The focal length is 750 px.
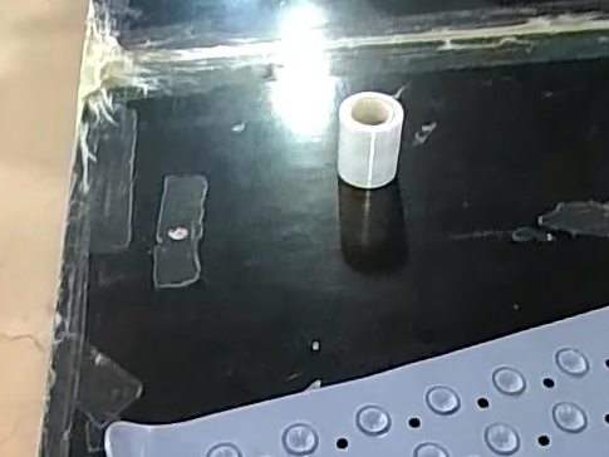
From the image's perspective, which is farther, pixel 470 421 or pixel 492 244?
pixel 492 244

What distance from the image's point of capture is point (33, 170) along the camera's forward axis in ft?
5.853

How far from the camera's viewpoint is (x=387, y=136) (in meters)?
0.605

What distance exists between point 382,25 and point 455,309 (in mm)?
387

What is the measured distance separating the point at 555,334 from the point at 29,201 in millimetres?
1464

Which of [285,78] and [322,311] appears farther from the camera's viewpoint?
[285,78]

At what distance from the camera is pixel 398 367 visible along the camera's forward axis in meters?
0.510

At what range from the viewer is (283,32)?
2.636 ft

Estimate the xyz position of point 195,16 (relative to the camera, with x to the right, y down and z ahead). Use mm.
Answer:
(-121, -235, 831)

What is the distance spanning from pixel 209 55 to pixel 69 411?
0.413m

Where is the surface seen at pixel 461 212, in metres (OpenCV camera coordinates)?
(0.129, -0.013, 0.612)

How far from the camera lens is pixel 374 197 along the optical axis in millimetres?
640

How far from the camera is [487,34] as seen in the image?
810 millimetres

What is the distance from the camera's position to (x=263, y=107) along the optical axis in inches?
28.44

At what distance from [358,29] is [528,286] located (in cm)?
37.0

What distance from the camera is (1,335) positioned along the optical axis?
1534 mm

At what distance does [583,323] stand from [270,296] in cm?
22.9

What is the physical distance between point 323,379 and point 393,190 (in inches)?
7.85

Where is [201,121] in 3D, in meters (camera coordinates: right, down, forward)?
(-0.097, -0.101, 0.705)

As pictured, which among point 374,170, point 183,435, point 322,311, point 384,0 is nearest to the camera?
point 183,435

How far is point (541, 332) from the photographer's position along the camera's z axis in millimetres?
530

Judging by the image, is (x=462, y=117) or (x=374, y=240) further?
(x=462, y=117)

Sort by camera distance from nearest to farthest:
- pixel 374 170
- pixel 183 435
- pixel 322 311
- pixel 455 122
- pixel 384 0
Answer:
pixel 183 435, pixel 322 311, pixel 374 170, pixel 455 122, pixel 384 0
